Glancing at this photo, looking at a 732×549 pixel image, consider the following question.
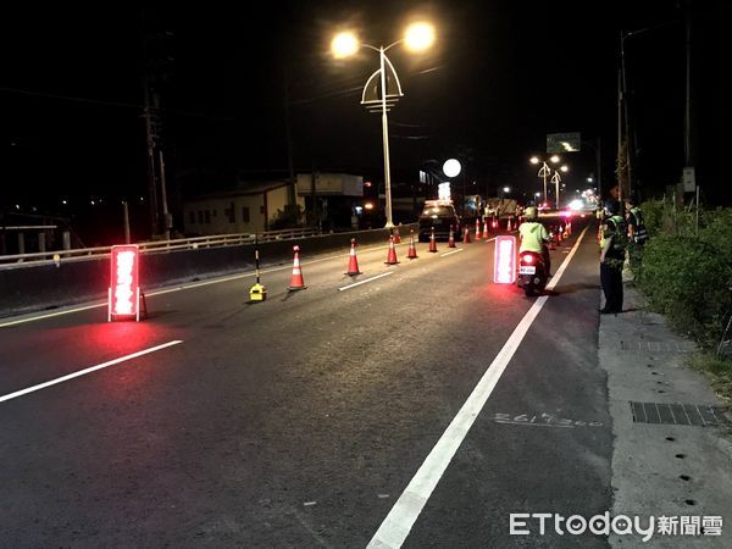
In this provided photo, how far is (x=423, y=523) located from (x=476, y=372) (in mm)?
3566

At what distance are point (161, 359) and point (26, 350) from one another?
2.20 m

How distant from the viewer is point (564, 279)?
16.1 meters

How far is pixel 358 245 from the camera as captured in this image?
30.4m

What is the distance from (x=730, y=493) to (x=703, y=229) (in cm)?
688

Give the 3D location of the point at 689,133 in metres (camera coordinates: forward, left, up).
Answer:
(13.90, -6.50, 2.83)

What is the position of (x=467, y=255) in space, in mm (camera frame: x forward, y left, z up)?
(23703, -3484, 647)

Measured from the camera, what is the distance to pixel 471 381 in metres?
6.95

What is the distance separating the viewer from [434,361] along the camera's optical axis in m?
7.86

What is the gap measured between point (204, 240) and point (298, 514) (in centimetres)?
3380

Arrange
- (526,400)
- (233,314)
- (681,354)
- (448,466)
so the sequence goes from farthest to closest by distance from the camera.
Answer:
(233,314) > (681,354) > (526,400) > (448,466)

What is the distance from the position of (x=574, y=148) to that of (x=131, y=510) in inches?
2682

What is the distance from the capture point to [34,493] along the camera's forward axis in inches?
171

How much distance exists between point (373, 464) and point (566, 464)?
131 cm

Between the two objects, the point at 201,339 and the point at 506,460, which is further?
the point at 201,339

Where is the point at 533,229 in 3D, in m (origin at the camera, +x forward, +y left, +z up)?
(13.16, -3.18, 0.85)

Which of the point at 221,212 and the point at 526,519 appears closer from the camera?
the point at 526,519

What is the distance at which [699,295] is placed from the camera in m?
8.02

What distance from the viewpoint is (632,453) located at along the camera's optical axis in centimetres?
492

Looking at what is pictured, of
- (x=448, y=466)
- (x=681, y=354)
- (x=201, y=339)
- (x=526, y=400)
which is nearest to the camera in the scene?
(x=448, y=466)

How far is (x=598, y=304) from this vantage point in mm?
12086

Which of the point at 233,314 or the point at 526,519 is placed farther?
the point at 233,314

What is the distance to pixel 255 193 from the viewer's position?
180 ft
